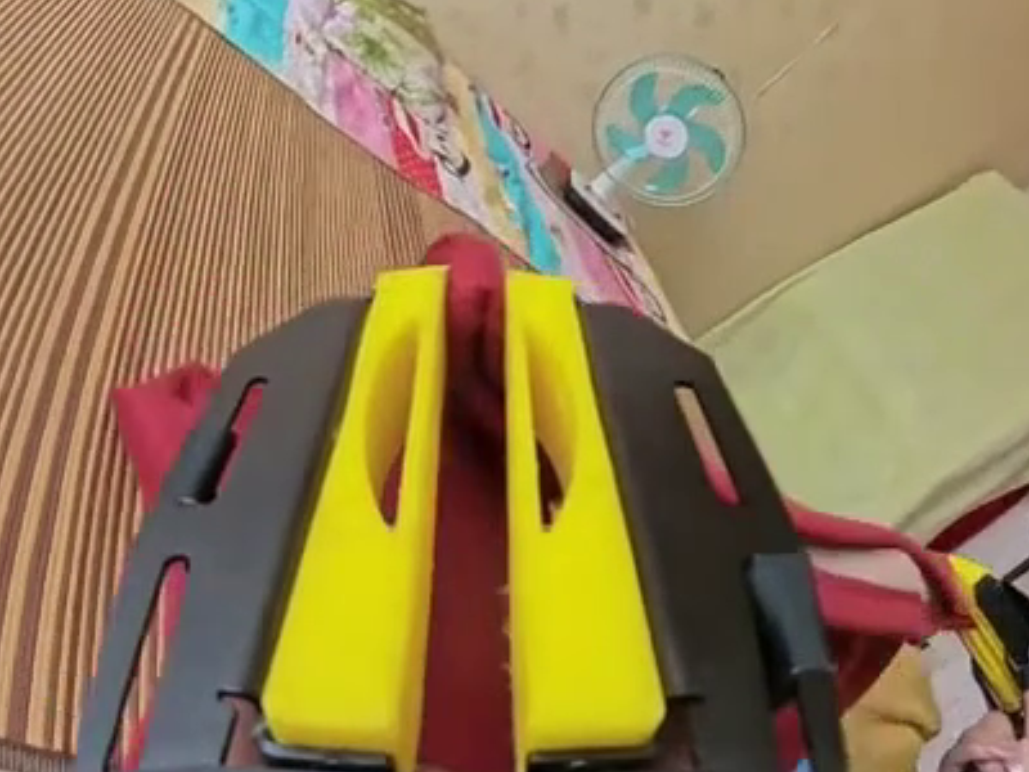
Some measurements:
From this vantage point, how far off is the small fan?
~1.97m
Would a 0.72m slot accommodate the small fan widthwise?
yes
